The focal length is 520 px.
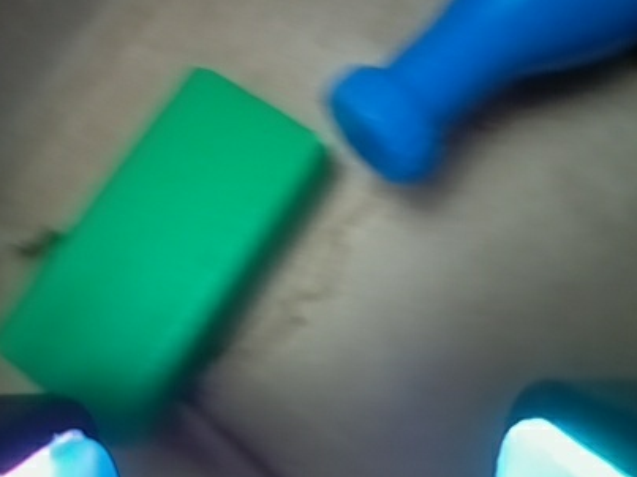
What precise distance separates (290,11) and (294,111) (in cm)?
2.2

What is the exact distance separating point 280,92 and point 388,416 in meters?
0.066

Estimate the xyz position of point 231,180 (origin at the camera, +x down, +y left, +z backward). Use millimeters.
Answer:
(-10, 15, -89)

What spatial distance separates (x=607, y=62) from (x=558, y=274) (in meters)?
0.042

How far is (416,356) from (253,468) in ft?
0.122

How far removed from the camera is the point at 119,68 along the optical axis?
0.358ft

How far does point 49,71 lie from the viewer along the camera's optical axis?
10.9cm

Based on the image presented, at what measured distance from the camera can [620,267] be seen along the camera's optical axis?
0.312 feet

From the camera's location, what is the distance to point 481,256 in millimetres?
98

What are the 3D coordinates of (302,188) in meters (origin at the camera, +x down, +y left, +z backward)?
(-0.009, 0.003, -0.091)

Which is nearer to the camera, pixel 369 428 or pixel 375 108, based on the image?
pixel 375 108

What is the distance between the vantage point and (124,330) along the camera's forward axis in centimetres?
8.4

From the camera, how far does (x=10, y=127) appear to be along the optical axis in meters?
0.109

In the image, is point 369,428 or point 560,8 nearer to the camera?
point 560,8

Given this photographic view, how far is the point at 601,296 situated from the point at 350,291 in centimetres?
4.5

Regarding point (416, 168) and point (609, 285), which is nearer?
point (416, 168)

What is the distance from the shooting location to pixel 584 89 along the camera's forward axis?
0.100 m

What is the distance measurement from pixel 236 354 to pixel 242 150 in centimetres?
3.9

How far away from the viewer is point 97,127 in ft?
0.354

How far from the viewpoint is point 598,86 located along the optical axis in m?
0.099

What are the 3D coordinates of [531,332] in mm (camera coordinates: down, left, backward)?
(17, -39, -95)
